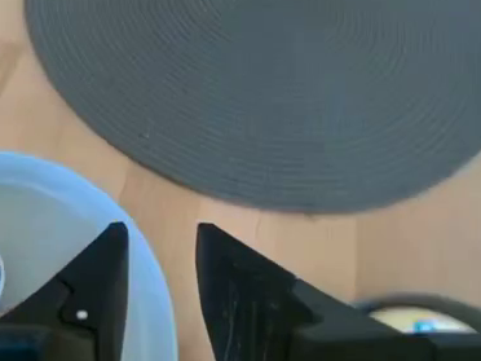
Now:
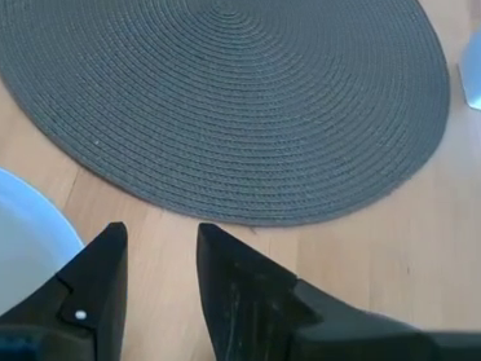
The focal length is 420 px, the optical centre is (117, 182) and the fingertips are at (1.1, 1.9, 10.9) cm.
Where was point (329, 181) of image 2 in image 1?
[387, 166]
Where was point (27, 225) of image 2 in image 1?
[84, 218]
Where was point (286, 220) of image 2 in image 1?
[344, 206]
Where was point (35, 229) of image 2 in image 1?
[92, 222]
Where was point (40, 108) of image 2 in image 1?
[89, 105]
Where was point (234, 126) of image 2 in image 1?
[285, 113]
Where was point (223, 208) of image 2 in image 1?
[277, 196]
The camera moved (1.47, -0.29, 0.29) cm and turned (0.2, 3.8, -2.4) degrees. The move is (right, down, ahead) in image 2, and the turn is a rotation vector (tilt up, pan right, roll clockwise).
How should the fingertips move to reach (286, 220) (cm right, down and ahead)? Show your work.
In image 1: (344, 206)
Lens distortion: small
With the camera's turn undone = (344, 206) rotated by (-0.2, -3.8, 2.4) degrees = (308, 215)
Shift in x = 308 − 286 = 22 px
Pixels from centre = 308 − 117 = 191 px
Depth = (focal length × move right − pixels from centre × move ahead) / shift = (420 × 1.47 − 191 × 0.29) / 22 = (617.4 − 55.39) / 22 = 562.01 / 22 = 25.5 cm
Right of the camera = (x − centre x) × depth / focal length = (286 − 117) × 25.5 / 420 = 10.3 cm
Down from the camera = (y − centre y) × depth / focal length = (220 − 182) × 25.5 / 420 = 2.3 cm
From the fingertips = (right, down, depth) − fingertips = (10.3, 2.3, 25.5) − (1.1, 1.9, 10.9) = (9.2, 0.4, 14.6) cm
Between the fingers? no
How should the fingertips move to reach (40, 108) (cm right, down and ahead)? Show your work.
In image 1: (89, 105)
Lens distortion: small
With the camera's turn undone = (89, 105) rotated by (-0.2, -3.8, 2.4) degrees = (64, 104)
Shift in x = 64 − 40 = 24 px
Pixels from centre = 64 − 117 = -53 px
Depth = (focal length × move right − pixels from centre × move ahead) / shift = (420 × 1.47 − (-53) × 0.29) / 24 = (617.4 − (-15.37)) / 24 = 632.77 / 24 = 26.4 cm
Right of the camera = (x − centre x) × depth / focal length = (40 − 117) × 26.4 / 420 = -4.8 cm
Down from the camera = (y − centre y) × depth / focal length = (108 − 182) × 26.4 / 420 = -4.7 cm
From the fingertips = (right, down, depth) − fingertips = (-4.8, -4.7, 26.4) − (1.1, 1.9, 10.9) = (-5.9, -6.6, 15.5) cm
Between the fingers? no
